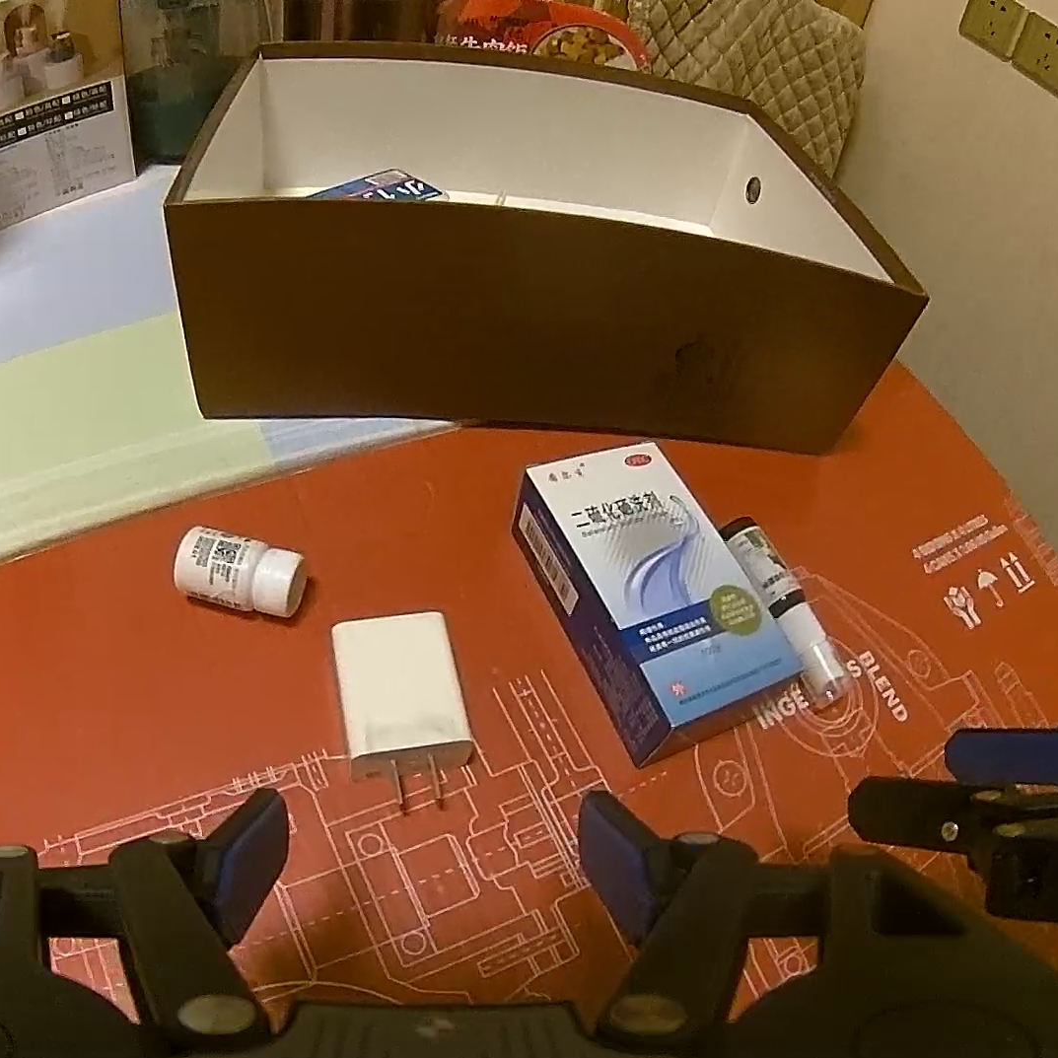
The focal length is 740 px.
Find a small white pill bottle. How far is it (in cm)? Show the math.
Location: (240, 572)
Opposite edges: (174, 557), (304, 590)
Size in pixels = √((304 − 174)² + (590 − 557)²) = 134 px
Actual size ≈ 5.2 cm
Distance from the camera = focal length × actual size / size in pixels = 740 × 5.2 / 134 = 28.7 cm
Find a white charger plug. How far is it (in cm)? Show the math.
Location: (397, 695)
Opposite edges: (390, 616), (413, 771)
Size in pixels = √((413 − 390)² + (771 − 616)²) = 157 px
Actual size ≈ 5.5 cm
Distance from the camera = focal length × actual size / size in pixels = 740 × 5.5 / 157 = 25.9 cm
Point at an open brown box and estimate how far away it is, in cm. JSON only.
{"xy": [533, 335], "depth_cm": 30.0}
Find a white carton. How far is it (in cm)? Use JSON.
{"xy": [50, 128], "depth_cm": 37.5}
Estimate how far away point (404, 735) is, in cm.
24.0
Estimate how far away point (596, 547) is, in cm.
27.0
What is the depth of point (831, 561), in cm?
33.1
